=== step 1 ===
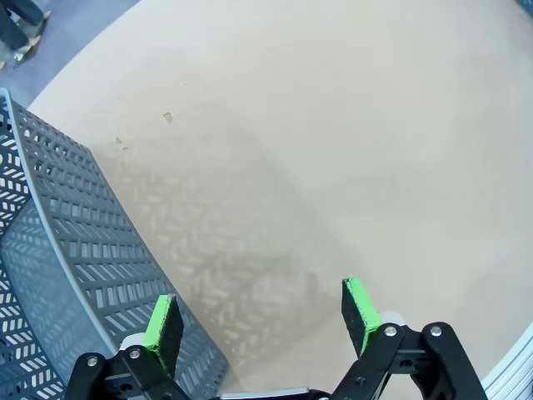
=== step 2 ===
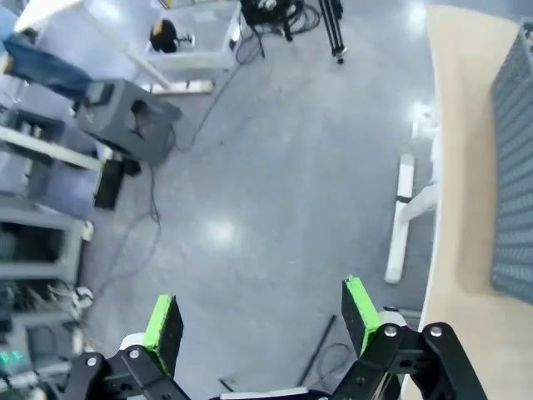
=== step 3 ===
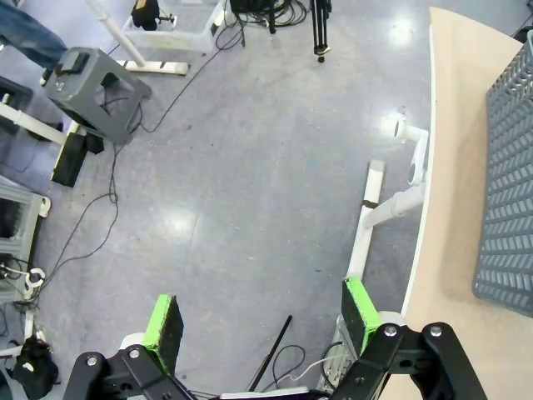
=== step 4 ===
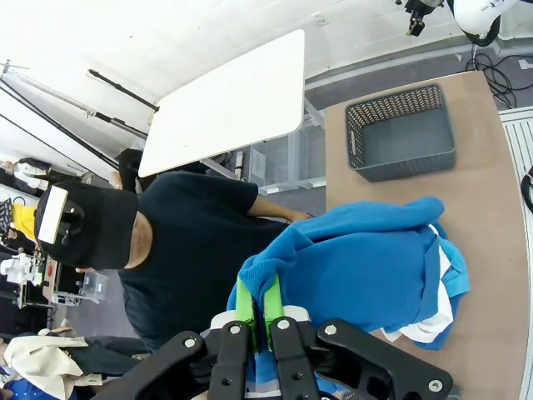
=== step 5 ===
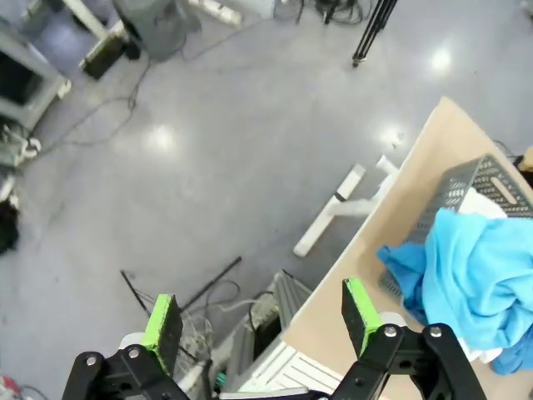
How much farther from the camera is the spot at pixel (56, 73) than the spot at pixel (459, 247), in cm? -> 86.9 centimetres
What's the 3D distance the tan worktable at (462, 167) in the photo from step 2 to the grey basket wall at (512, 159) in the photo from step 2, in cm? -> 6.9 centimetres
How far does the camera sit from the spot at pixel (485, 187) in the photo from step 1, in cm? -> 23.4 centimetres
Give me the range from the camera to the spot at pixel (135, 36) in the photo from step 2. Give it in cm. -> 183.9 centimetres
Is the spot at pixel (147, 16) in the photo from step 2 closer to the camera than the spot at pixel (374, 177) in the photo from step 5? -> No
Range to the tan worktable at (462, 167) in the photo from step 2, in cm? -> 31.0 centimetres
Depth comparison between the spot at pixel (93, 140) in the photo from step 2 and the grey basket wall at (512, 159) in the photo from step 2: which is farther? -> The spot at pixel (93, 140) in the photo from step 2
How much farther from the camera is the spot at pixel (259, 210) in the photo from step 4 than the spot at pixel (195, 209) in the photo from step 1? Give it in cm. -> 67.5 centimetres
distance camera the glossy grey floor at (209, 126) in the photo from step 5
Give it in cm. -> 139.6 centimetres
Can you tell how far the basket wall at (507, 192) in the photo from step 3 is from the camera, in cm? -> 24.2 centimetres
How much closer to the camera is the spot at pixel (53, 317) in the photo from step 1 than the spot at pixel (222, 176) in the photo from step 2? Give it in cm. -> 110.8 centimetres
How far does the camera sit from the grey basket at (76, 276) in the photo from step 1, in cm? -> 13.4 centimetres
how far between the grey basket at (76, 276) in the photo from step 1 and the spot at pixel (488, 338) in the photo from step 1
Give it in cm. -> 33.8 centimetres
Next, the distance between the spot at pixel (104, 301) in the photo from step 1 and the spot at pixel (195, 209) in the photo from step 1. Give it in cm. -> 12.9 centimetres
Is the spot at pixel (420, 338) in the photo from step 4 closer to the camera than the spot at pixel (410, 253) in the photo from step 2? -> Yes
